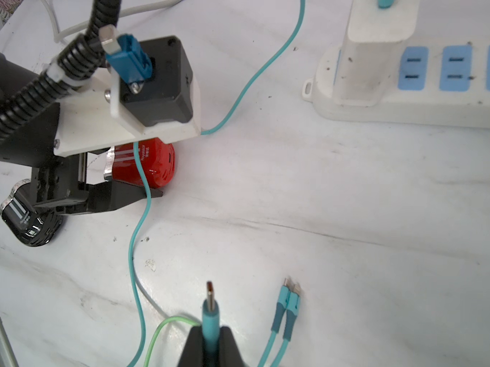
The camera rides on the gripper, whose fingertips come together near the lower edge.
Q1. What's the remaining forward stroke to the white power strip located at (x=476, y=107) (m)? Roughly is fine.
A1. 0.11 m

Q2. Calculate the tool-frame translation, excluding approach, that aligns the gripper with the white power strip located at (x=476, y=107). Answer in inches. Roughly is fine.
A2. right by 7 in, up by 3 in

